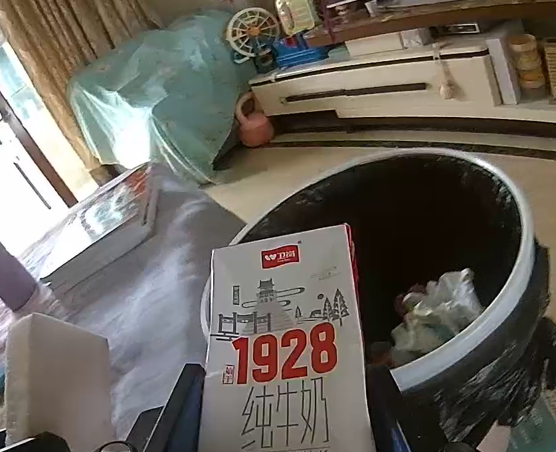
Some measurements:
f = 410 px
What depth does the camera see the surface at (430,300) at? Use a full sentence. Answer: The distance between the lens and the surface at (430,300) is 20.8 cm.
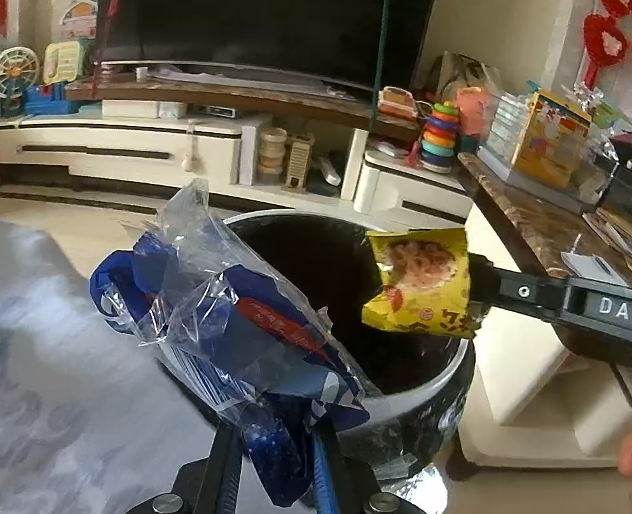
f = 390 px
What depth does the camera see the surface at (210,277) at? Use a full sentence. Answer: The distance between the lens and the surface at (210,277) is 10.5 cm.
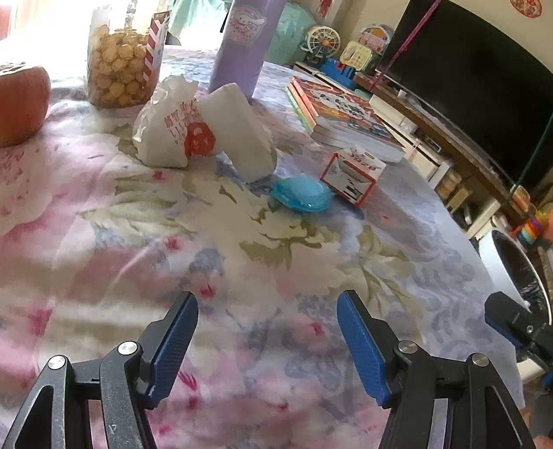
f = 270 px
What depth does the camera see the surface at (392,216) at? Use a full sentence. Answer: The distance between the lens and the surface at (392,216) is 28.0 cm.
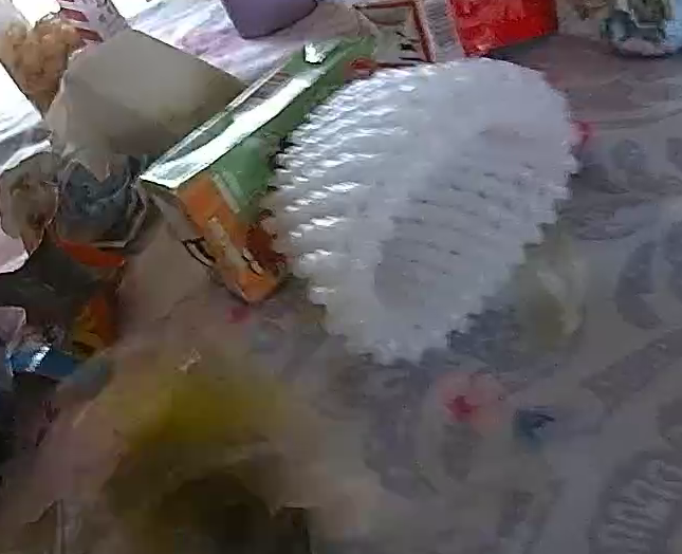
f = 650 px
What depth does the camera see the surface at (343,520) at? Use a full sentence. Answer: The distance between the lens and the surface at (343,520) is 12.0 cm.
